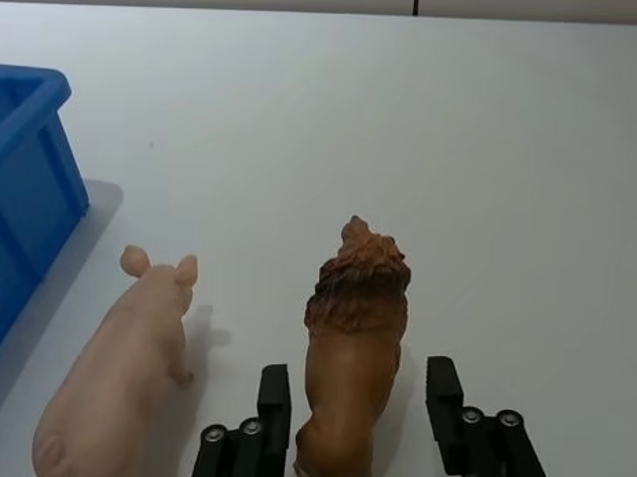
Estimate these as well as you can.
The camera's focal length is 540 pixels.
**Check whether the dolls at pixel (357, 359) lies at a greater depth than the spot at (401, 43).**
nope

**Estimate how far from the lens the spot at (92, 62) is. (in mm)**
approximately 414 millimetres

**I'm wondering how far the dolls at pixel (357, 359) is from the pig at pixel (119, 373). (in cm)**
approximately 7.2 centimetres

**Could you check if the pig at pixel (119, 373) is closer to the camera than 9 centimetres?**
nope

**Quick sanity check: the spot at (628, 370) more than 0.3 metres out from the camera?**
nope

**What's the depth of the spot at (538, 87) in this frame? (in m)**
approximately 0.387 metres

